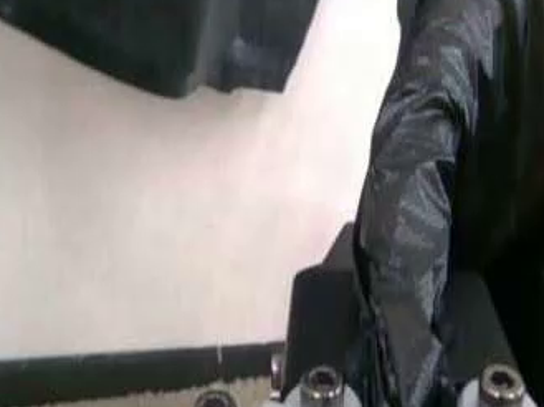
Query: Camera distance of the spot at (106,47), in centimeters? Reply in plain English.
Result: In this image, the depth of the spot at (106,47) is roughly 33.6 centimeters.
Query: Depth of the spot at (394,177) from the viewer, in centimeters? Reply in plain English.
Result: Measured from the camera, the spot at (394,177) is 11.0 centimeters away.
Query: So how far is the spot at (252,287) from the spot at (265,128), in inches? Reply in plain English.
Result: Straight-line distance, the spot at (252,287) to the spot at (265,128): 7.2 inches.
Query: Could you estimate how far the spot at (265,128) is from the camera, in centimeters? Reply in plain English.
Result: The camera is separated from the spot at (265,128) by 56.7 centimeters.
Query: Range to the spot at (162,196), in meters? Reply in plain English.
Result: The camera is separated from the spot at (162,196) by 0.550 meters.
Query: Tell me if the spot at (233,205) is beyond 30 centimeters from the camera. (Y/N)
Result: Y
